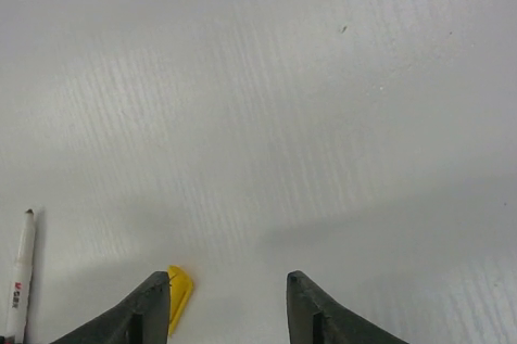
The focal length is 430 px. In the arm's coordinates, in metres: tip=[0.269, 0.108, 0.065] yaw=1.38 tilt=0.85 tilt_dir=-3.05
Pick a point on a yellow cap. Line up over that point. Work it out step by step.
Yellow cap: at (181, 281)
Going straight down, the gripper lands at: (263, 260)
Gap right in the image ≈ -0.038 m
Gap up in the image ≈ -0.010 m
Image right, in the arm's axes = (cos(yaw), sin(yaw)) = (cos(1.38), sin(1.38)) = (0.190, 0.982)
Image up, in the arm's axes = (-sin(yaw), cos(yaw)) = (-0.982, 0.190)
Move = gap right · image right + gap up · image up = -0.038 · (0.190, 0.982) + (-0.010) · (-0.982, 0.190) = (0.003, -0.039) m
New position = tip + move = (0.269, 0.108) + (0.003, -0.039) = (0.272, 0.069) m
Length of the move = √(0.003² + (-0.039)²) = 0.039 m
Lined up to begin with (within 0.02 m)? 0.039 ≥ 0.02, so no
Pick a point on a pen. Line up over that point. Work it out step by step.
Pen: at (22, 274)
Going straight down, the gripper lands at: (263, 260)
Gap right in the image ≈ -0.137 m
Gap up in the image ≈ -0.012 m
Image right, in the arm's axes = (cos(yaw), sin(yaw)) = (cos(1.38), sin(1.38)) = (0.190, 0.982)
Image up, in the arm's axes = (-sin(yaw), cos(yaw)) = (-0.982, 0.190)
Move = gap right · image right + gap up · image up = -0.137 · (0.190, 0.982) + (-0.012) · (-0.982, 0.190) = (-0.014, -0.137) m
New position = tip + move = (0.269, 0.108) + (-0.014, -0.137) = (0.255, -0.029) m
Length of the move = √((-0.014)² + (-0.137)²) = 0.138 m
Lined up to begin with (within 0.02 m)? 0.138 ≥ 0.02, so no
